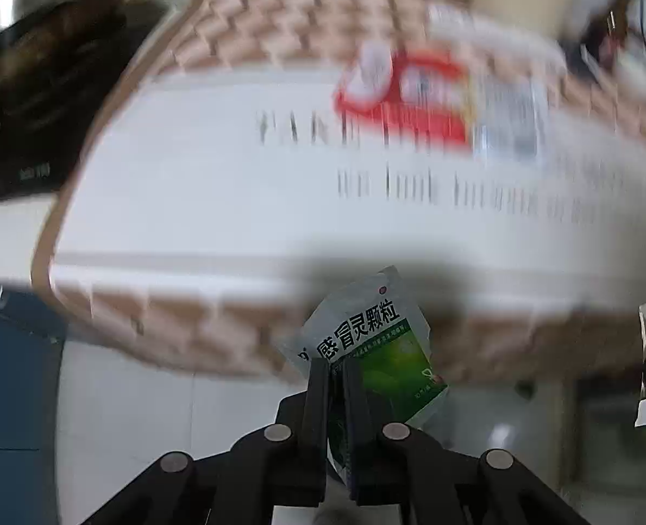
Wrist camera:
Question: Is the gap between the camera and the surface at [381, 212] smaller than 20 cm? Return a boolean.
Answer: false

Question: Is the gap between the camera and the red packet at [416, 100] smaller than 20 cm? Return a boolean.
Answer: false

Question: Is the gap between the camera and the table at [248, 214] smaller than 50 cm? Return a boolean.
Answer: true

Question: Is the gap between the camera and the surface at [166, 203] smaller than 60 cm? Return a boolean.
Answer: true

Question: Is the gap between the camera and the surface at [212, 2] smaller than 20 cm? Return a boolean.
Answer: false

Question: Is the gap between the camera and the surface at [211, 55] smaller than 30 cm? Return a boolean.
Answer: false

